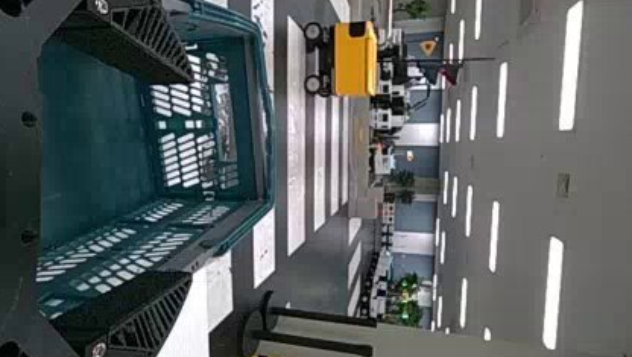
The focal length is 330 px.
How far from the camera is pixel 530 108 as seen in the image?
4369mm

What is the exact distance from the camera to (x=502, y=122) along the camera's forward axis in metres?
5.579

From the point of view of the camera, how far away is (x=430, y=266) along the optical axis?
1369.1 centimetres

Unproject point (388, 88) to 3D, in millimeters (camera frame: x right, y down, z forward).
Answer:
(1904, -2372, 8694)

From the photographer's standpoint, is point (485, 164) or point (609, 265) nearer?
point (609, 265)

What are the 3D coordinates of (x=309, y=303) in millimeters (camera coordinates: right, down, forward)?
(-82, 1497, 3951)

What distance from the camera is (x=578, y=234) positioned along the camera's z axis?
122.42 inches

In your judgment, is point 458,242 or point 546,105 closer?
point 546,105

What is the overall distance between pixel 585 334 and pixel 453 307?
6580 millimetres

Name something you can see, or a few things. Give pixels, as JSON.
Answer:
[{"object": "teal crate", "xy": [101, 126]}]

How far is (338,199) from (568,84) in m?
3.310

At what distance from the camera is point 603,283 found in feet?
8.880

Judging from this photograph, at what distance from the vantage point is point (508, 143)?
5.289m

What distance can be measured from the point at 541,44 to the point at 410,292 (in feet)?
26.947

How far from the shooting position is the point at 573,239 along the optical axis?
3.186 meters

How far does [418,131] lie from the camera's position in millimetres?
13706

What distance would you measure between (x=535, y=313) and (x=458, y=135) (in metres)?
6.690

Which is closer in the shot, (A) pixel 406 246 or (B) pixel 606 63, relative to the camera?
(B) pixel 606 63
